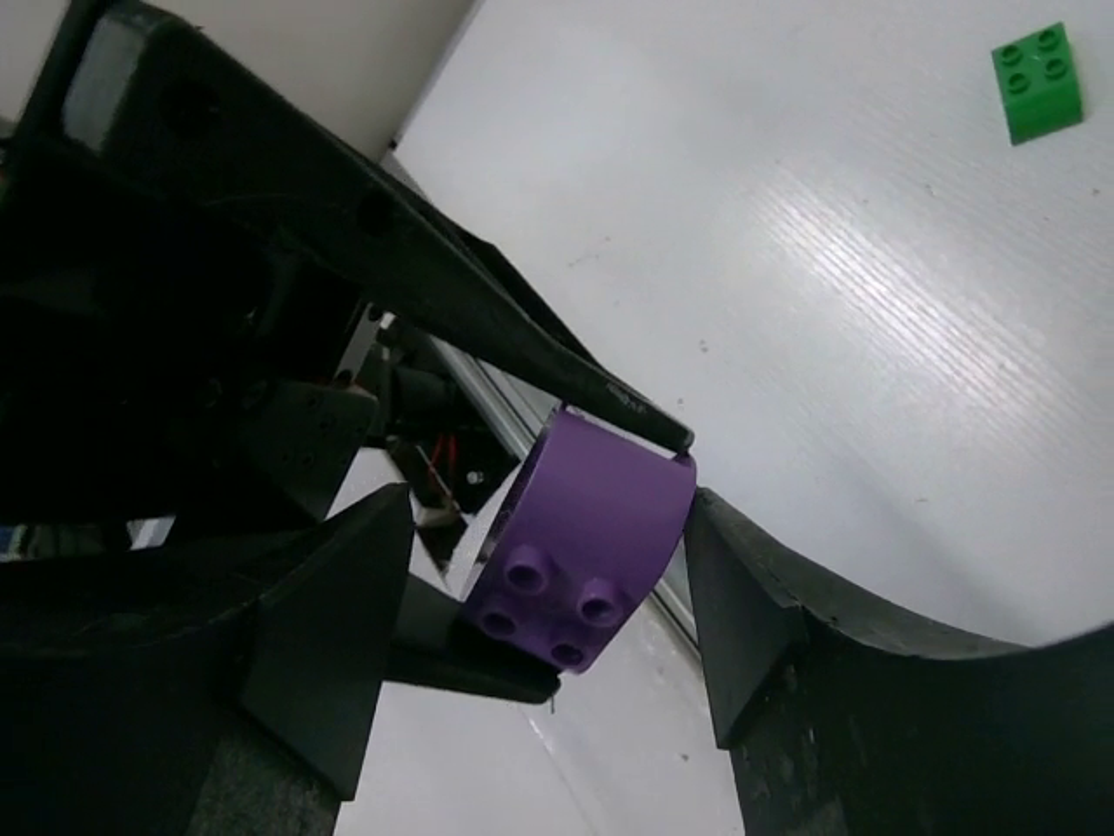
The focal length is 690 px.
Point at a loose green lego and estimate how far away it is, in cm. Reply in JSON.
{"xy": [1036, 84], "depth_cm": 34.3}
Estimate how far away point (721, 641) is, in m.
0.111
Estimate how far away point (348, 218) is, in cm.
11.6
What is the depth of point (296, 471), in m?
0.170
